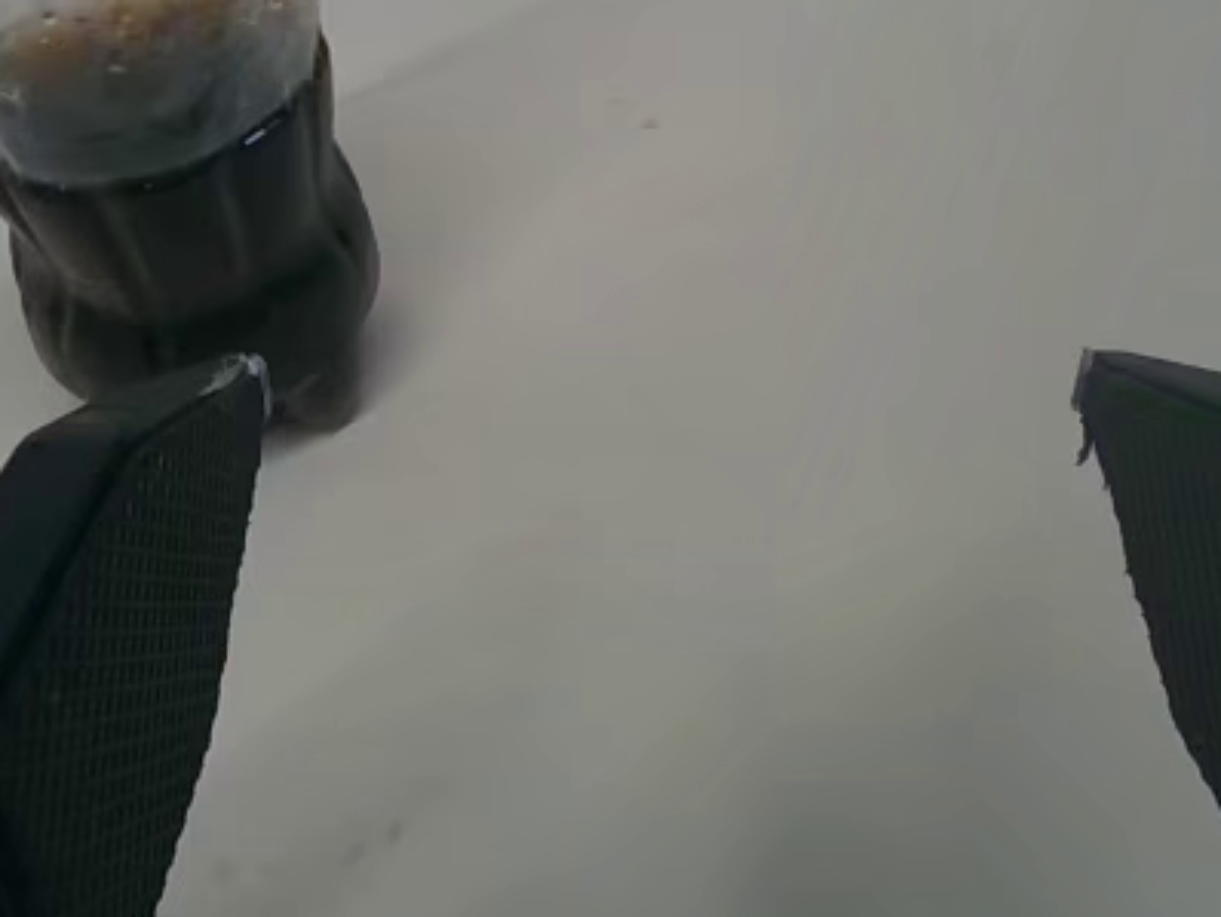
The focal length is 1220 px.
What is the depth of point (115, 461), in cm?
7.4
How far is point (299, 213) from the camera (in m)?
0.193
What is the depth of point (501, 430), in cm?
21.1
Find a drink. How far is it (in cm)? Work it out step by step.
Position in the image: (173, 243)
Edges: (15, 263), (351, 177)
Span in the image = √((351 - 15)² + (263 - 177)²) = 347 px
Real span ≈ 5.6 cm
Depth = focal length · real span / span in the image = 1220 · 5.6 / 347 = 19.7 cm
